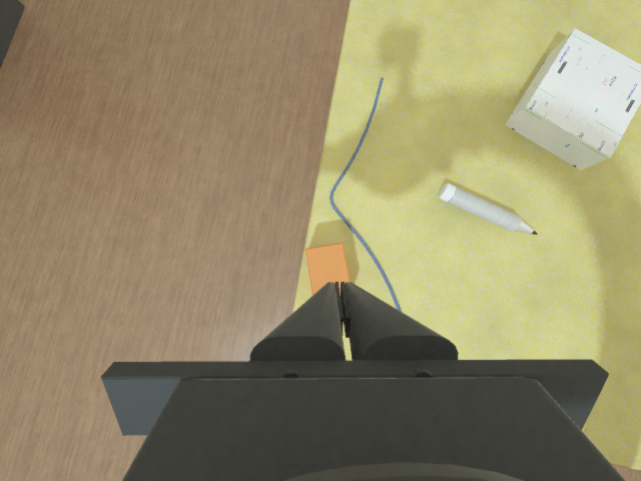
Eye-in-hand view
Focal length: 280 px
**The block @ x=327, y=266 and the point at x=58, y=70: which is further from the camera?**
point at x=58, y=70

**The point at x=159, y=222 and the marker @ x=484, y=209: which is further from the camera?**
point at x=159, y=222

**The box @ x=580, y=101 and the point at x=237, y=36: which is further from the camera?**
point at x=237, y=36

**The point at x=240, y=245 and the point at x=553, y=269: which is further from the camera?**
point at x=240, y=245

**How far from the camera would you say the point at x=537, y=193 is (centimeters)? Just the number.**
29.6

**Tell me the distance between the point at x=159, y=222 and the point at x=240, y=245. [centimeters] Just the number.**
36.5

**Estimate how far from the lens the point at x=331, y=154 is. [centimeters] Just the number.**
30.1

